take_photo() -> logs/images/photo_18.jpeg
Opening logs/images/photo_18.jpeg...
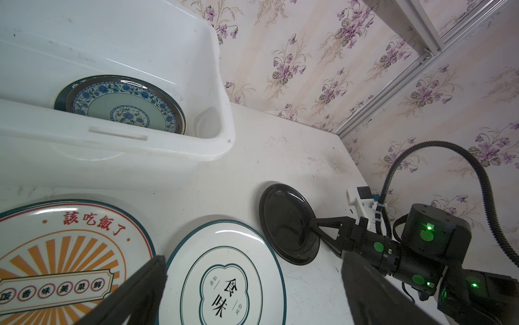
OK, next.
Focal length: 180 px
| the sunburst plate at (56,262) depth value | 7 in. |
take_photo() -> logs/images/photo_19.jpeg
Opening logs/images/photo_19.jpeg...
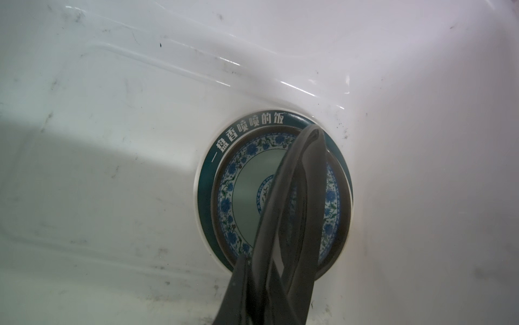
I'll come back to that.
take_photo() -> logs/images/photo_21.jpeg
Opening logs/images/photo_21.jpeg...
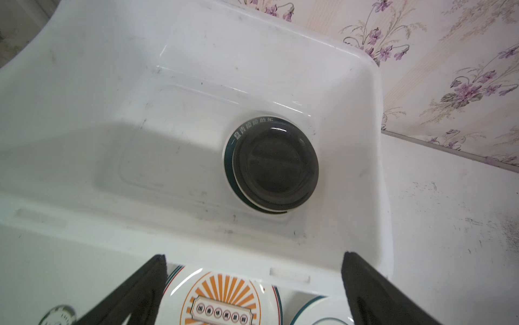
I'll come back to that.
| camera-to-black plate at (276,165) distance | 12 in. |
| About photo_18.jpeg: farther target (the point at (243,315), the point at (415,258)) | The point at (415,258). |
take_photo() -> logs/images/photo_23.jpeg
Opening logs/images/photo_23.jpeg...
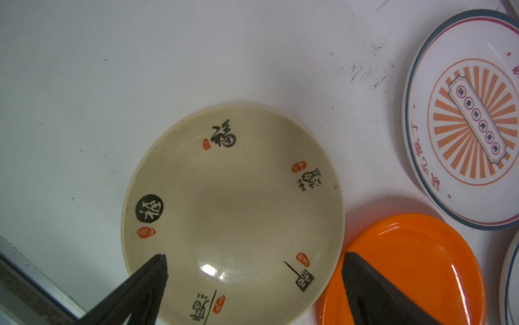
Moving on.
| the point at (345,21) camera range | 6 in. |
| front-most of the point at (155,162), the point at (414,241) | The point at (155,162). |
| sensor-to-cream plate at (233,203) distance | 6 in. |
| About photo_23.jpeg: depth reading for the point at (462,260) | 6 in. |
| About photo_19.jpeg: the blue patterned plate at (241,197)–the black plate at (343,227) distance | 5 in. |
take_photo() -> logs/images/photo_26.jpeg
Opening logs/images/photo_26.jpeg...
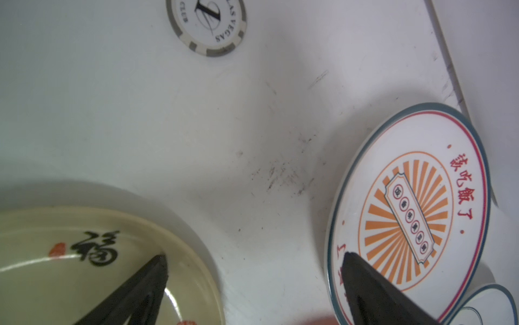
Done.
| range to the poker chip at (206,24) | 4 in. |
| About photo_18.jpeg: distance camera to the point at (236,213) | 13 in. |
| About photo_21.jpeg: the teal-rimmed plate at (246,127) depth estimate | 14 in. |
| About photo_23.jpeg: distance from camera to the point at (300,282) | 5 in. |
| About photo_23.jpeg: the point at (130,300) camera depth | 3 in. |
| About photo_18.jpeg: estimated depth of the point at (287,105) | 25 in. |
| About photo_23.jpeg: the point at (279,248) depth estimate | 6 in. |
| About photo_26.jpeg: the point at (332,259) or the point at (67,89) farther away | The point at (332,259). |
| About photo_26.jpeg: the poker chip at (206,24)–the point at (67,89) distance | 3 in. |
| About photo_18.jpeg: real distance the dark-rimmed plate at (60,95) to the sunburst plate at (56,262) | 8 in. |
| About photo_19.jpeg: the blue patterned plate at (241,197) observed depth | 7 in. |
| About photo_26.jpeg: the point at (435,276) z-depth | 7 in. |
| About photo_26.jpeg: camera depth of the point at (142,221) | 4 in. |
